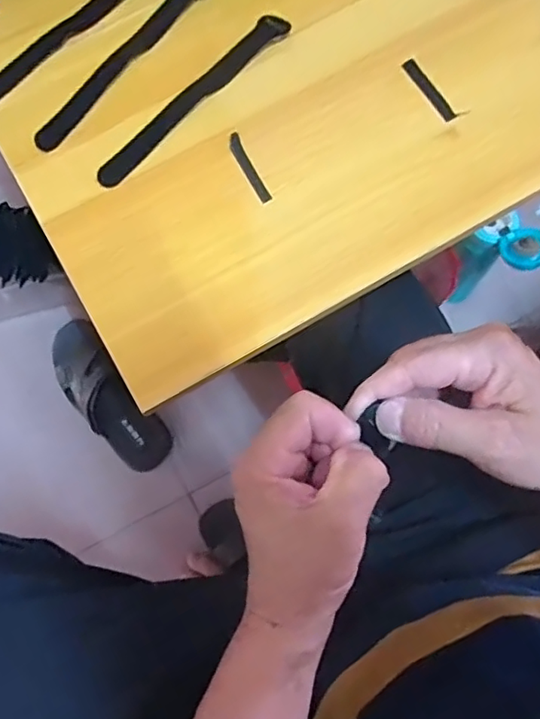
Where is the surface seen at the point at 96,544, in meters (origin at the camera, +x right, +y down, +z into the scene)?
(-0.259, 0.277, 0.871)

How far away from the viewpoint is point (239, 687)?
0.288 m

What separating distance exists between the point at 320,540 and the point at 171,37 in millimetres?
423

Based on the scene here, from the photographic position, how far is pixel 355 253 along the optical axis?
46.6 centimetres

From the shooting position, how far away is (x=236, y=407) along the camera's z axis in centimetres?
91.8

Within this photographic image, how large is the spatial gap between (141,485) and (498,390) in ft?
2.317

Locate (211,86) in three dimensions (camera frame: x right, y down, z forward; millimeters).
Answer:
(-47, -216, 489)

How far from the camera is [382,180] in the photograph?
47.1cm

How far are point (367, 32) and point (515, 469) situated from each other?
377 millimetres

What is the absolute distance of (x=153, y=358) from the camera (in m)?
0.426

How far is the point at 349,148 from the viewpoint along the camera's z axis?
474 millimetres

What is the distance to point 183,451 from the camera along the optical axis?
36.09 inches

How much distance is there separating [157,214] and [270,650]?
31.0cm

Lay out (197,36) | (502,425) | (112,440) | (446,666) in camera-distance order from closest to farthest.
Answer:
1. (502,425)
2. (446,666)
3. (197,36)
4. (112,440)

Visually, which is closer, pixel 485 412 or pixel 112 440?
pixel 485 412

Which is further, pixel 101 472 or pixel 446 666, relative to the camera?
pixel 101 472

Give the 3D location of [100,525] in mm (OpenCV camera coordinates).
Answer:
(-256, 251, 879)

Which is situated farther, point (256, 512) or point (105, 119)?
point (105, 119)

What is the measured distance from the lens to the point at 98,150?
0.470 m

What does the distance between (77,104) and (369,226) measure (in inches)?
9.87

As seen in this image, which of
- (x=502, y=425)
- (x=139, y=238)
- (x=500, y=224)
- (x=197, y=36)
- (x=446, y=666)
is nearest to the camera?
(x=502, y=425)

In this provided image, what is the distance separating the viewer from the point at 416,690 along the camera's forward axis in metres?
0.322

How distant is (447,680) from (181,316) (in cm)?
29.0
